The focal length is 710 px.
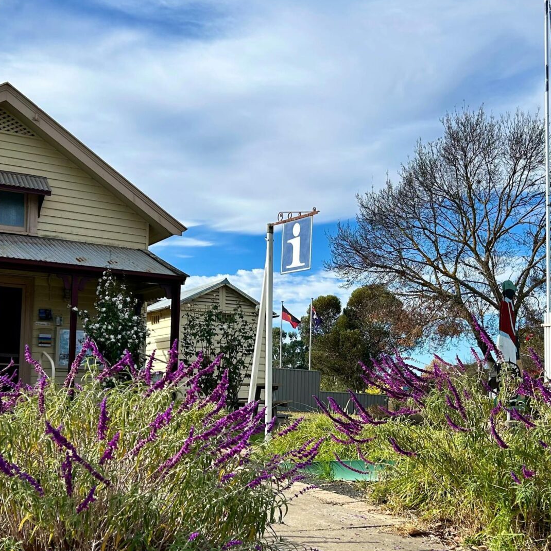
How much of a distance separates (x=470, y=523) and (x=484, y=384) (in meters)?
1.05

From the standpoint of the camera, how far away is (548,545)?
422 centimetres

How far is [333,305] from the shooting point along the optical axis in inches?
1551

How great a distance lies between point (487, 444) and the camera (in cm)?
445

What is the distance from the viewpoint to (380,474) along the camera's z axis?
19.1ft

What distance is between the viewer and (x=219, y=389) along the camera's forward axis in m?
3.63

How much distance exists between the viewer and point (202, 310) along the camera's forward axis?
22.5 metres

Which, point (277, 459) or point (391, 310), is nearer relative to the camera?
point (277, 459)

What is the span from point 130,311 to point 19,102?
501 centimetres

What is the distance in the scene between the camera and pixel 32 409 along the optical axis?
3.43 m

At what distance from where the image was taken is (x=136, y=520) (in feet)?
10.1

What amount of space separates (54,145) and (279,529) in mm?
12434

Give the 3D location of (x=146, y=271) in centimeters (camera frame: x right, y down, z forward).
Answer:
(-257, -8, 1418)

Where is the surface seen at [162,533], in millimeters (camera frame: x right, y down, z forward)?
(-518, 1182, 3259)

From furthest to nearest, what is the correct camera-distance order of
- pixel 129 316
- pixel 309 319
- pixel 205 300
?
pixel 309 319
pixel 205 300
pixel 129 316

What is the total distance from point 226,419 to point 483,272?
22.4 meters

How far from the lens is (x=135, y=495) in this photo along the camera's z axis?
9.79 feet

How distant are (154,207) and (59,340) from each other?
3.57 m

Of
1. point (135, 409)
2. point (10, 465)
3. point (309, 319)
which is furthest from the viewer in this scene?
point (309, 319)

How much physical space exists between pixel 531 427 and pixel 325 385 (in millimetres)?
32555

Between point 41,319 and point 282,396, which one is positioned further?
point 282,396

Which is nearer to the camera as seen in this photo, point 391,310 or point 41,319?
point 41,319

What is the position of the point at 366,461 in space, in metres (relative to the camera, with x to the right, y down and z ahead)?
(0.72, 1.47, 5.61)
